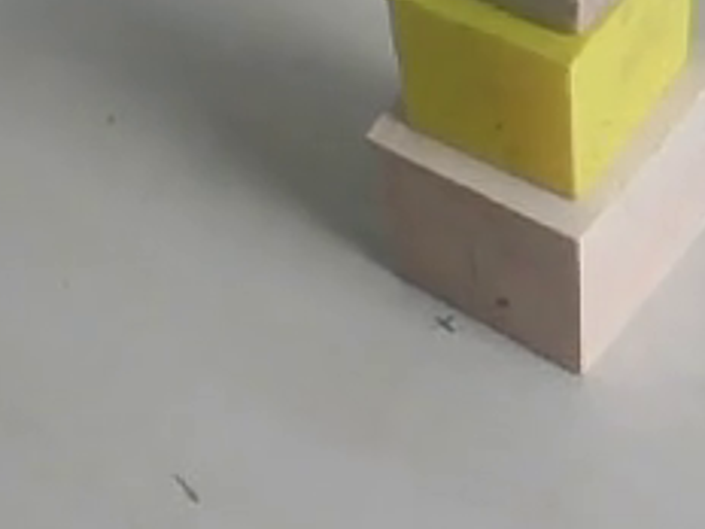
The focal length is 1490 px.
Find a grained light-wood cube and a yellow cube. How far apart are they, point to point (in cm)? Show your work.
Grained light-wood cube: at (554, 272), depth ≈ 45.4 cm
Yellow cube: at (539, 101), depth ≈ 41.0 cm
Offset in the image plane ≈ 4.6 cm
Depth offset = 45.4 − 41.0 = 4.4 cm
Total distance = √(offset in the image plane² + depth offset²) = √(4.6² + 4.4²) = 6.4 cm
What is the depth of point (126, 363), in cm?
53.7
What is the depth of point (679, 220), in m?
0.488
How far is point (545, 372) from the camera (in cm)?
50.0
